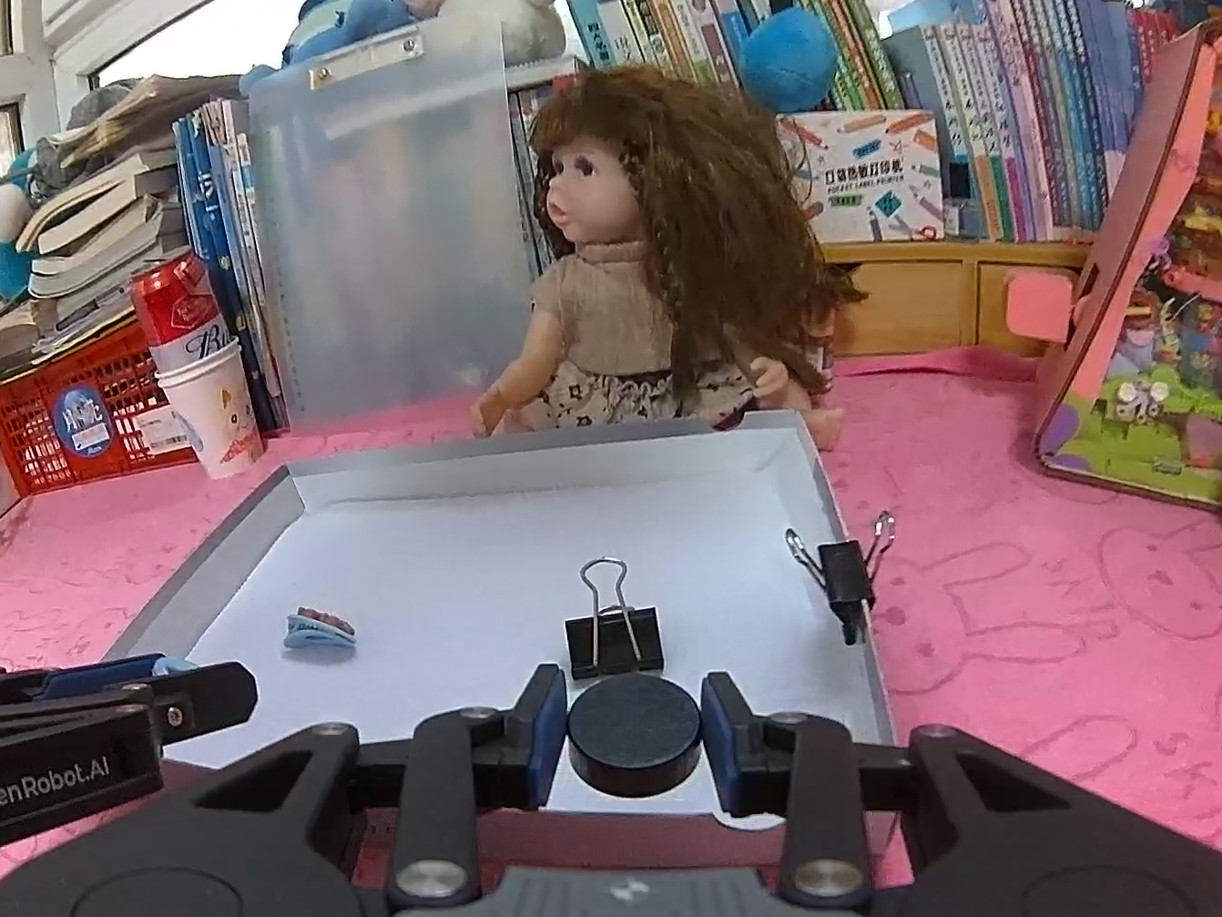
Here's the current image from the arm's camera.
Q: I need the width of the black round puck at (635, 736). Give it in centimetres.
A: approx. 2.3 cm
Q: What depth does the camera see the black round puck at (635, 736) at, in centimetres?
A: approx. 11.6 cm
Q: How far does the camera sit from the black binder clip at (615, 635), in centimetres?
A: approx. 24.0 cm
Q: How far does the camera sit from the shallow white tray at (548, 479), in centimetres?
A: approx. 36.1 cm
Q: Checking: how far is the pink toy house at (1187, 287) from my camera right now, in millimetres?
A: approx. 233 mm
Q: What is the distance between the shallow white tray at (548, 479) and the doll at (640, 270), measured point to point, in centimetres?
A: approx. 13.2 cm
